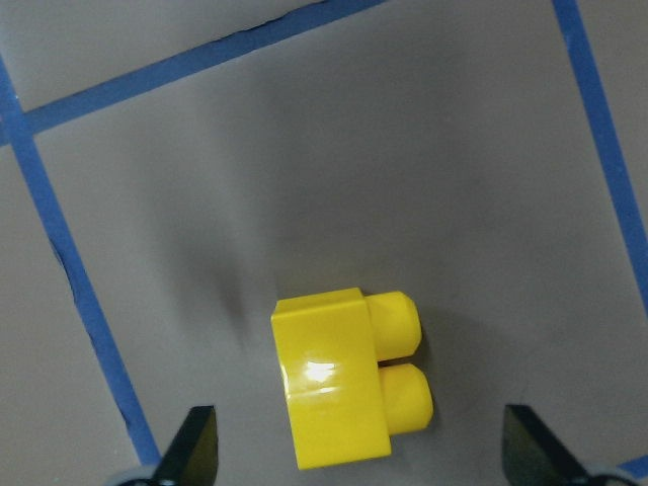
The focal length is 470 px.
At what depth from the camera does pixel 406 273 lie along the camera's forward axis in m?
0.194

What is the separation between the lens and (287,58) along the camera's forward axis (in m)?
0.186

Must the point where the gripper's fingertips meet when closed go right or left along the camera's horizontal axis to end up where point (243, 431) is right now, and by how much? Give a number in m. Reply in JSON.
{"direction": "left", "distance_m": 0.048}

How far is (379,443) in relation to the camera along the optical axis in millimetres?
172

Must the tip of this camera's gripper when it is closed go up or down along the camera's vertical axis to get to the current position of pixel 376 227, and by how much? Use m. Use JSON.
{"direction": "up", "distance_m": 0.065}

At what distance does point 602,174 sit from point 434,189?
0.226 feet

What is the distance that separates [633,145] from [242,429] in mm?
200

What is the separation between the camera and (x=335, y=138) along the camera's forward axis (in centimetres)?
18.9

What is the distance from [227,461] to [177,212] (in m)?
0.108

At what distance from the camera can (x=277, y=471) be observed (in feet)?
0.661

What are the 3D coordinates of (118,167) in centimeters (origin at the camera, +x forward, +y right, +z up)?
(18.9, -8.4, 3.1)

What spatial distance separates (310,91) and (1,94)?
0.123 meters

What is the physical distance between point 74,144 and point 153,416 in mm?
117

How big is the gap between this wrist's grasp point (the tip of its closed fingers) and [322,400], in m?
0.016

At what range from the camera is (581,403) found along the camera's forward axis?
200mm

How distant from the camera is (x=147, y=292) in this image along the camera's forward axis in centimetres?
19.4

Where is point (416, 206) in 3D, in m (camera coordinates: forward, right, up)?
(0.191, 0.037, 0.016)

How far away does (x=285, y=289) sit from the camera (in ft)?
0.638

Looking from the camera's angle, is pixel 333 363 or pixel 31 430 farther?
pixel 31 430

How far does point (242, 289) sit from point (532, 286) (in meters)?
0.120

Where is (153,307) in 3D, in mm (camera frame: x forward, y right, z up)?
(195, -72, -26)

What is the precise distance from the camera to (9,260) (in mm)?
192

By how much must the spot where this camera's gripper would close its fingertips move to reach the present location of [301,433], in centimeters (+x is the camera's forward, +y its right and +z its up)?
(0.9, -2.2, -1.0)
